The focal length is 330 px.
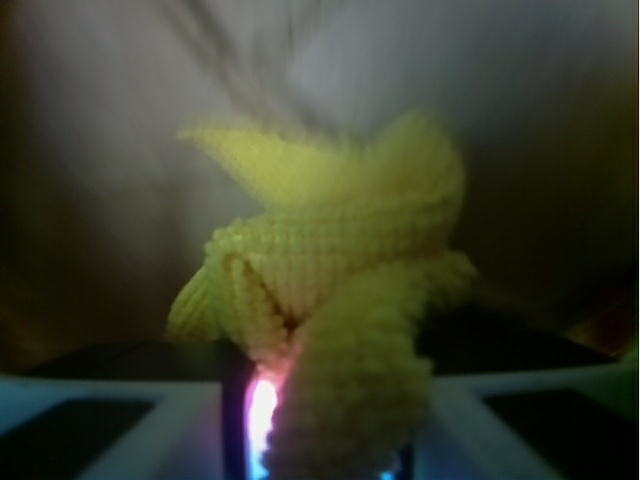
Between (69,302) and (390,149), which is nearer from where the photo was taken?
(390,149)

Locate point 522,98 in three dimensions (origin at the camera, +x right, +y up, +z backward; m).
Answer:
(0.044, 0.029, -0.063)

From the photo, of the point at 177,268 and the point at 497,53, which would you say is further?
the point at 177,268

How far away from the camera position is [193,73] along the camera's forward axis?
0.07 metres

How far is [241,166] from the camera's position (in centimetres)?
7.1

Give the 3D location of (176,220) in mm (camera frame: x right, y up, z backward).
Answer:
(-31, 6, -80)

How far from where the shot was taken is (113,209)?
0.08m

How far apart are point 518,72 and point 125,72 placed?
8.1 centimetres

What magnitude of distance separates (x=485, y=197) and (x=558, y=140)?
0.061 ft

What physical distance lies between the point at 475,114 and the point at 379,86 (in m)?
0.02

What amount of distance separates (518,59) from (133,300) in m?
0.11

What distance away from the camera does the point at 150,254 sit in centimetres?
8.4

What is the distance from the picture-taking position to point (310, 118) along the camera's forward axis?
67 mm

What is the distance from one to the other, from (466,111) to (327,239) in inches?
1.51

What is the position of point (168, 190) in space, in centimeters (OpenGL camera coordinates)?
(-3.2, 1.3, -7.7)

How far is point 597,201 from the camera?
0.07 meters

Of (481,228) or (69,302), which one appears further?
(69,302)

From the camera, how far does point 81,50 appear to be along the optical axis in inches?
2.65

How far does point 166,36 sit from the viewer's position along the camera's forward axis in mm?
65

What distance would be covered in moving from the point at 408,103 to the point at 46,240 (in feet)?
0.32

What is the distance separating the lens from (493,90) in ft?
0.21
